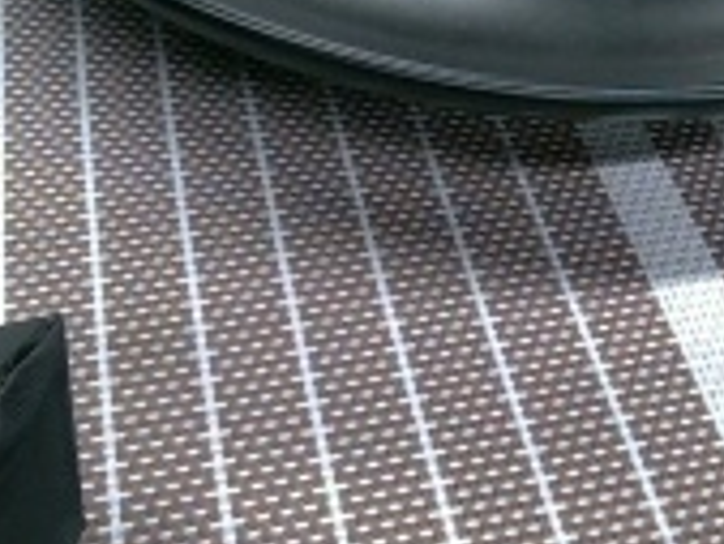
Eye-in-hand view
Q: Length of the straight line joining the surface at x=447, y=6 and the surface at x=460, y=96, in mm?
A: 47
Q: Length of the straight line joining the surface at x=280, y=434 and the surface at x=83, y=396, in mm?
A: 26
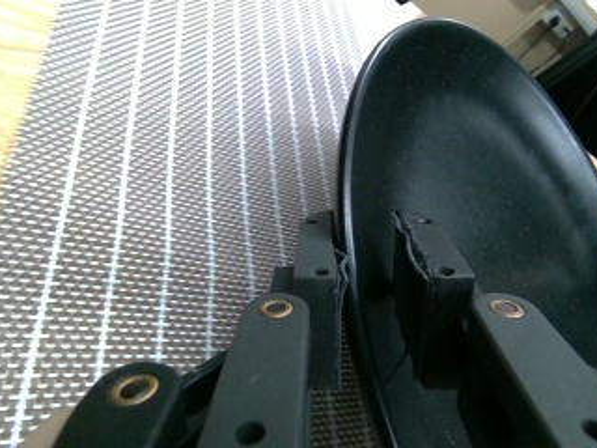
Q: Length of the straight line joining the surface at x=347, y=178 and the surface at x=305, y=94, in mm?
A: 110
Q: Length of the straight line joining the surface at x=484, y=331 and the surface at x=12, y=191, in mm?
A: 108
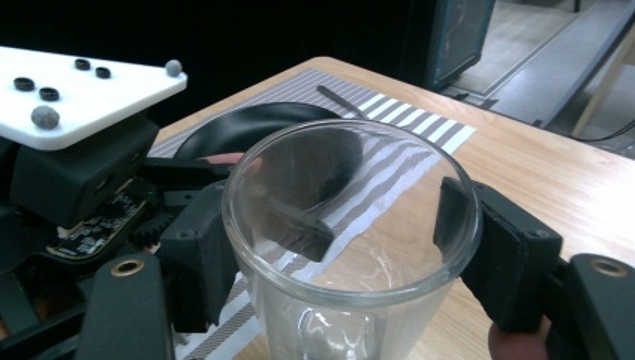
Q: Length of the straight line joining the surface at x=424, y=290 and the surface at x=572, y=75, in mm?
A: 2281
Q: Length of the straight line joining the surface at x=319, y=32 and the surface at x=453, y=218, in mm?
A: 1521
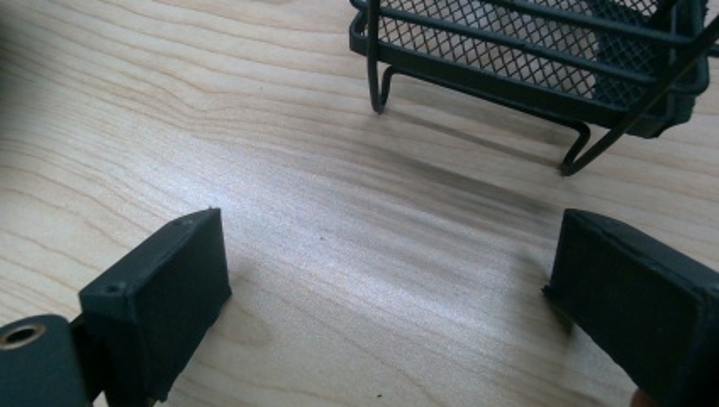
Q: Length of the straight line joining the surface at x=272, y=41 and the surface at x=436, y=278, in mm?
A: 109
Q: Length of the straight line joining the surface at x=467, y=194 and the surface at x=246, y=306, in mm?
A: 71
